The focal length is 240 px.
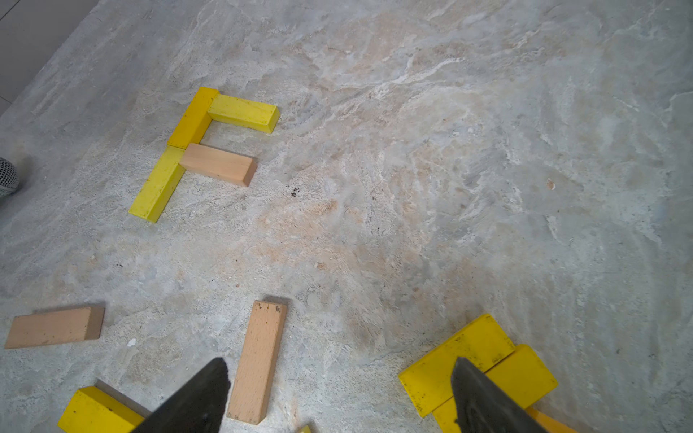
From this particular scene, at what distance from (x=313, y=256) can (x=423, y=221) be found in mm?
116

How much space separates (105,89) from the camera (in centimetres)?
38.0

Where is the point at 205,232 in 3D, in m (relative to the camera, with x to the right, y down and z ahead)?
(-0.148, 0.003, 0.275)

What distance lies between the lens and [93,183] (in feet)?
1.05

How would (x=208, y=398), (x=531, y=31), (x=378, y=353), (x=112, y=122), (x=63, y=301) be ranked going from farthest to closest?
(x=112, y=122) → (x=531, y=31) → (x=63, y=301) → (x=378, y=353) → (x=208, y=398)

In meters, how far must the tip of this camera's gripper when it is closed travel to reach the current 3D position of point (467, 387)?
0.05

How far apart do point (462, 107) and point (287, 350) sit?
31.1cm

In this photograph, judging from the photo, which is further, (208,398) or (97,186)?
(97,186)

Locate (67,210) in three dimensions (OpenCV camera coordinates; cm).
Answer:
(-34.5, -2.4, 31.2)

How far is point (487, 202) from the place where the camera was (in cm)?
24.4

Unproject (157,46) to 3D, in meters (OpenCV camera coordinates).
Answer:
(-0.290, -0.278, 0.396)

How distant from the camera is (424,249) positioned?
0.778 ft

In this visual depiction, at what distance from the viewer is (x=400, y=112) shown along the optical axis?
0.29m

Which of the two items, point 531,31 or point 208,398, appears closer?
point 208,398

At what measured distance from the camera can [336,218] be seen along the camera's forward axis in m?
0.26

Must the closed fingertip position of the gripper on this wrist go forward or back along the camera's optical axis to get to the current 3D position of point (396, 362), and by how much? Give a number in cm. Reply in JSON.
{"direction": "forward", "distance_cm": 11.5}

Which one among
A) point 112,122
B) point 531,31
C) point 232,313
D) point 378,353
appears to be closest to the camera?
point 378,353

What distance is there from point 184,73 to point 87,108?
0.523 ft

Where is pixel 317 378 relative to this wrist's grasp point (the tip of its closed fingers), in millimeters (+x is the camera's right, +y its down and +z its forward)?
(-16, 72, 119)

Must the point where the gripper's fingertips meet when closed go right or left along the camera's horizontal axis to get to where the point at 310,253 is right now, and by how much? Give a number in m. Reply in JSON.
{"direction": "left", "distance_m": 0.026}

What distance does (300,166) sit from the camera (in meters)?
0.29

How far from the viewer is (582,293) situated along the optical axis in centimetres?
20.8

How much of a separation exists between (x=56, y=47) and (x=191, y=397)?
2.236ft

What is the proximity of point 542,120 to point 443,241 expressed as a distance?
17.5 centimetres

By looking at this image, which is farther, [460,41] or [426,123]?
[460,41]

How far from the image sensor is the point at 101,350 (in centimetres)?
24.8

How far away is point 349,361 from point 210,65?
0.42m
